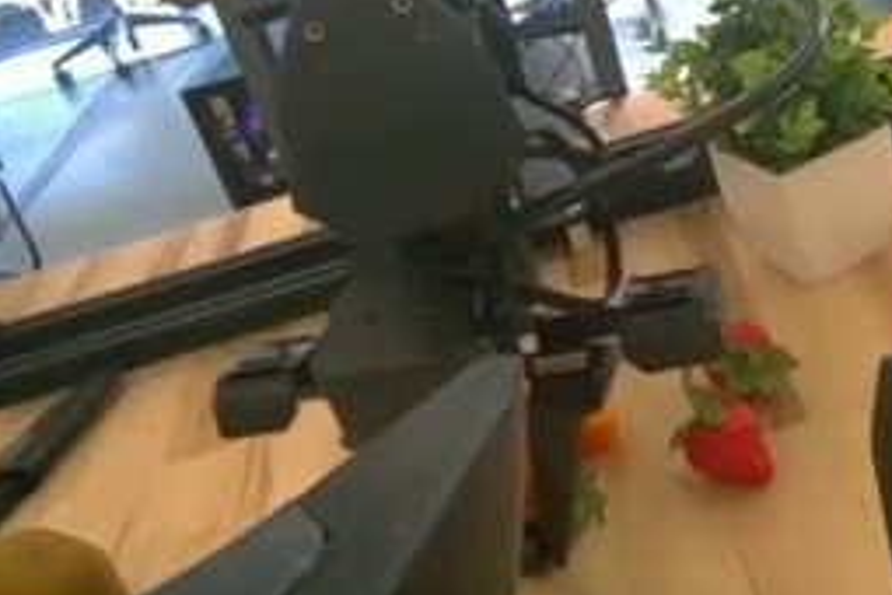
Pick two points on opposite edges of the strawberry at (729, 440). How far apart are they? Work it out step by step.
True size: about 3.3 cm
Edges: (683, 427), (768, 451)
Size in pixels = sqrt((768 - 683)^2 + (451 - 427)^2) = 88 px
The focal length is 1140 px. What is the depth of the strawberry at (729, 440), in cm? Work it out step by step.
Distance = focal length * true size / size in pixels = 1140 * 3.3 / 88 = 42.8 cm
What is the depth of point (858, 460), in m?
0.436
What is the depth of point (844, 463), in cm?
43.6
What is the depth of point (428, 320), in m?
0.335
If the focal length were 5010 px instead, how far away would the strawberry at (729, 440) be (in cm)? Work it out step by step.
Distance = focal length * true size / size in pixels = 5010 * 3.3 / 88 = 187.9 cm
